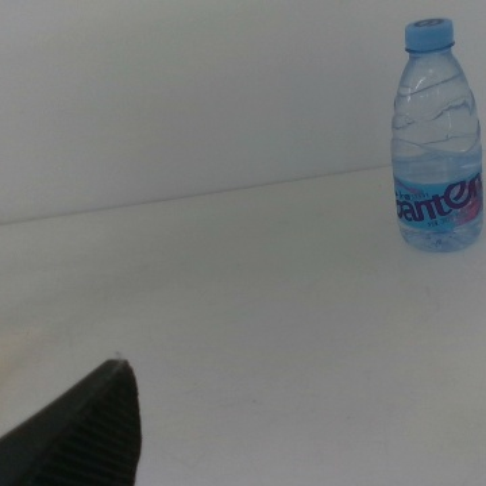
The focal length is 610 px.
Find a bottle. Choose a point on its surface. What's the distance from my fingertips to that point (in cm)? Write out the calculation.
Where the fingertips would meet: pixel (320, 410), depth ≈ 11.9 cm
Bottle: pixel (436, 153), depth ≈ 43.0 cm
Forward = object depth - fingertip depth = 43.0 - 11.9 = 31.1 cm
Right of the fingertips ≈ 10.1 cm
Down from the fingertips ≈ -9.8 cm
Distance = √(forward² + right² + down²) = √(31.1² + 10.1² + (-9.8)²) = 34.1 cm
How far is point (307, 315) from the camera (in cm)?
42.4
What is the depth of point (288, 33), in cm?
55.8
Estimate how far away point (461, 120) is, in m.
0.427
